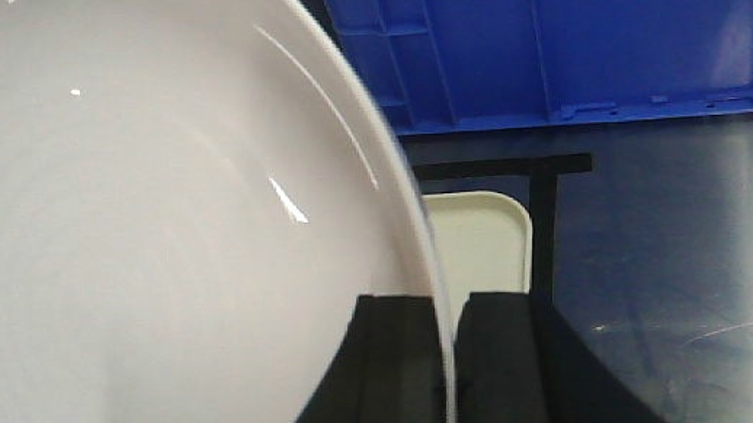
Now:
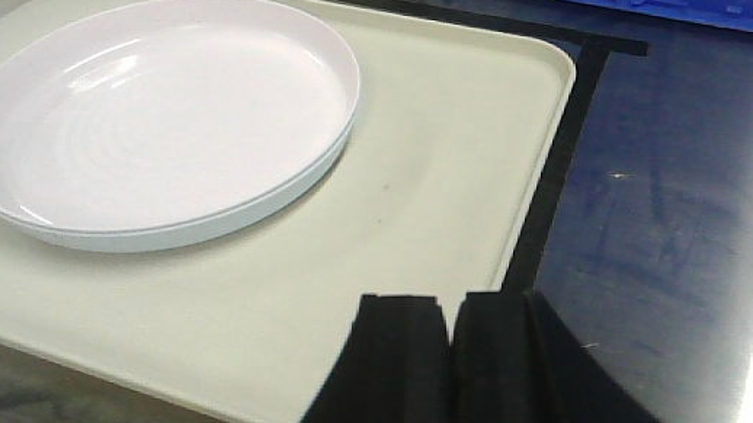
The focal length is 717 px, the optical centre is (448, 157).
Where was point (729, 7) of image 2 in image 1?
[654, 98]
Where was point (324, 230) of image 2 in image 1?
out of view
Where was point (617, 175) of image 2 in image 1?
[598, 328]
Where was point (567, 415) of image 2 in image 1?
on the gripper
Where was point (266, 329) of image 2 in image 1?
out of view
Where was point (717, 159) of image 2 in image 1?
[688, 278]
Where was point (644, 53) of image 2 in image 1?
[589, 166]
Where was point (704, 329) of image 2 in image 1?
out of view
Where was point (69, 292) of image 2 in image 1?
out of view
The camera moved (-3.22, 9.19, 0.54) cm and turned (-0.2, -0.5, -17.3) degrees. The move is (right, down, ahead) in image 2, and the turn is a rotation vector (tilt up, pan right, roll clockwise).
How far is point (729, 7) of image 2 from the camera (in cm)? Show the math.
In image 1: (654, 98)
Lens distortion: small
Without the rotation = (654, 98) rotated by (0.2, 0.5, 17.3) degrees = (669, 160)
Disparity in y = 160 − 7 = 153 px
Pixels from centre = 160 − 157 = 3 px
Depth = (focal length × move down − pixels from centre × move ahead) ÷ disparity = (717 × 9.19 − 3 × 0.54) ÷ 153 = (6589.23 − 1.62) ÷ 153 = 6587.61 ÷ 153 = 43.1 cm
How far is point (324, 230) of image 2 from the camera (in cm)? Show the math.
In image 1: out of view, so can't triangulate
Depth by eye ≈ 31.3 cm
